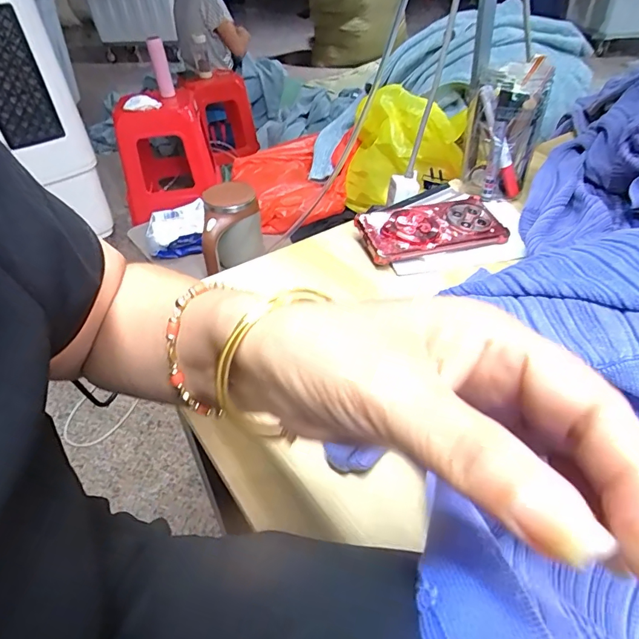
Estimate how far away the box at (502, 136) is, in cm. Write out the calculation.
Endpoints: (534, 55), (493, 198)
Physical span ≈ 19.0 cm
Apparent span = √((534 - 493)² + (198 - 55)²) = 149 px
Focal length ≈ 440 px
Depth = focal length · physical span / apparent span = 440 · 19.0 / 149 = 56.1 cm
